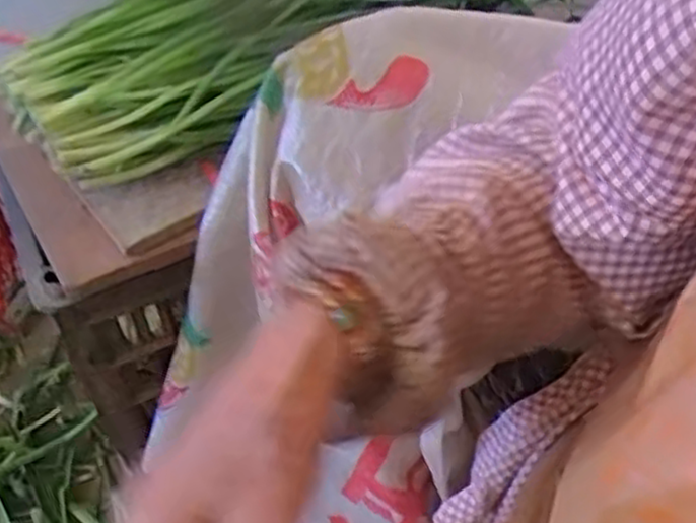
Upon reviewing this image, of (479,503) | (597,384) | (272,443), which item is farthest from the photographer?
(479,503)

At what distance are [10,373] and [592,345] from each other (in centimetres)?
73.6

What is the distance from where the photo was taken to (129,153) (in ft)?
1.826

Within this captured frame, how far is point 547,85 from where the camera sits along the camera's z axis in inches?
15.03

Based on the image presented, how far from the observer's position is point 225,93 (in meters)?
0.568

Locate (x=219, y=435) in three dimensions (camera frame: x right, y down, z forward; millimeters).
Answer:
(-46, 63, 288)

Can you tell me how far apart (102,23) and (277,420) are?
0.444m

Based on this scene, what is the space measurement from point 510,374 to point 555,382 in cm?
3.2

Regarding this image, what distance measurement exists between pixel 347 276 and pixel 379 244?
18 millimetres

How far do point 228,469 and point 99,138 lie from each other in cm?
33.9

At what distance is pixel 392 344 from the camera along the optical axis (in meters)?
0.310

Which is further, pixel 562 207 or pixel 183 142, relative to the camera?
pixel 183 142

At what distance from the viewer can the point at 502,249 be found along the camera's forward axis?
33.7cm

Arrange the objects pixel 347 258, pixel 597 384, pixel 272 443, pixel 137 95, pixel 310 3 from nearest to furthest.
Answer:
pixel 272 443, pixel 347 258, pixel 597 384, pixel 137 95, pixel 310 3

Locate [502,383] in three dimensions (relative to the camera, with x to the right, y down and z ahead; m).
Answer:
(0.091, 0.072, 0.459)

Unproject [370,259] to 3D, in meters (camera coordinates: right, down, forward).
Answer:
(0.009, -0.001, 0.309)

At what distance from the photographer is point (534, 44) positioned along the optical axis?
453 mm

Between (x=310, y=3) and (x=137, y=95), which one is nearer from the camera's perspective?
(x=137, y=95)

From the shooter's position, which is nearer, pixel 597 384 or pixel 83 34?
pixel 597 384

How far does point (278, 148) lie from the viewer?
45.4 centimetres

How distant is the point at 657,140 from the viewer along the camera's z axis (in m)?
0.245

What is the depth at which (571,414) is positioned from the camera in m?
0.418

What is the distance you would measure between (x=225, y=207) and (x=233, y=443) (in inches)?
10.59
